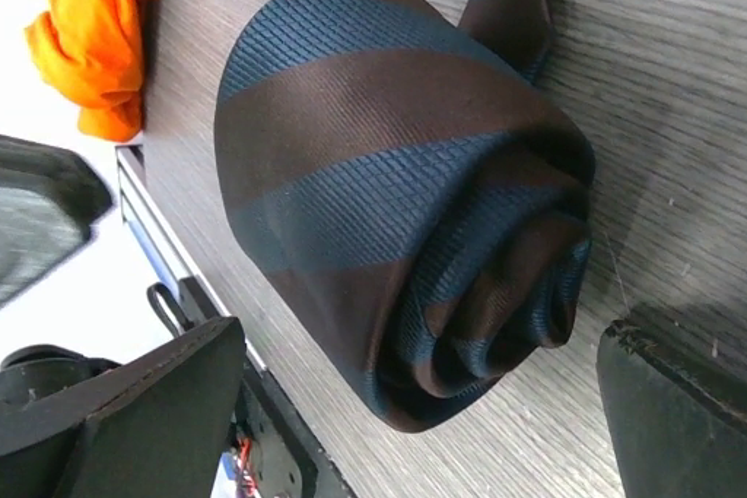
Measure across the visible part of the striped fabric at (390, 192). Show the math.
Real size ≈ 7.8 cm
Endpoints: (235, 235), (585, 140)
Size in pixels = √((585 − 235)² + (235 − 140)²) = 363 px
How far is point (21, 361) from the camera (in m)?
0.33
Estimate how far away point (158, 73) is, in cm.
42.9
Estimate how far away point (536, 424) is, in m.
0.18
